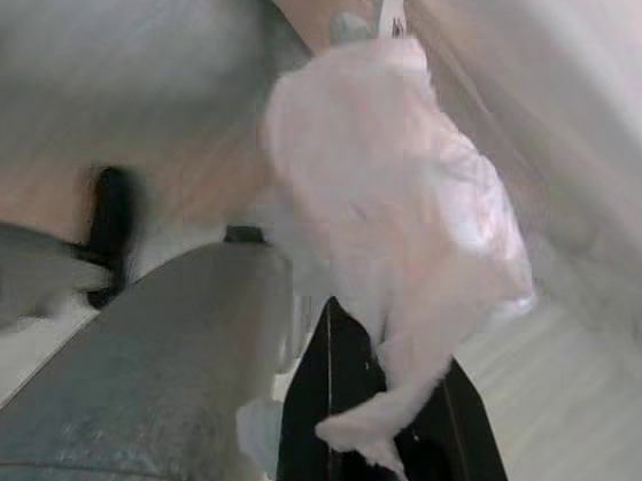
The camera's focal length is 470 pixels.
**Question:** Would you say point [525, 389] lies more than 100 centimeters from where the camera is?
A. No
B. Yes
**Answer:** A. No

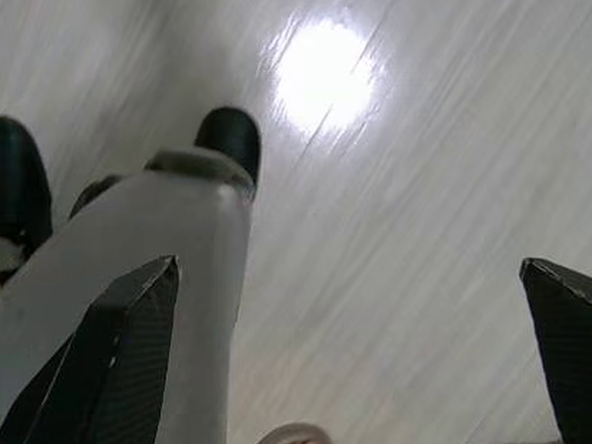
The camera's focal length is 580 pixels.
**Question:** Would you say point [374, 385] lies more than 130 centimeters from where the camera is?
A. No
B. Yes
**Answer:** A. No

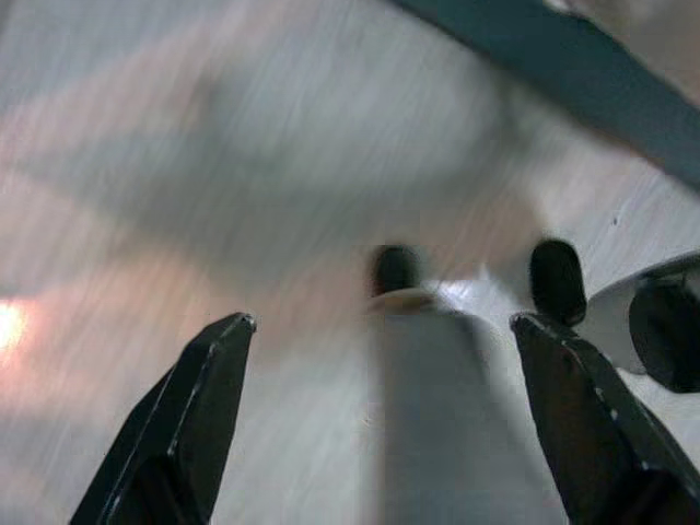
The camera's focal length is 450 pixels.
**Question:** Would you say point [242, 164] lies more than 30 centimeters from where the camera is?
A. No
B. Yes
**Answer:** B. Yes

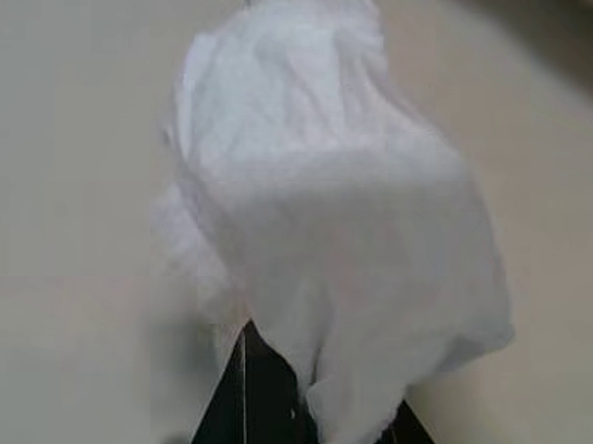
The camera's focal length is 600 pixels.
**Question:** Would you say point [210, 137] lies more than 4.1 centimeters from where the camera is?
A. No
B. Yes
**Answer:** B. Yes

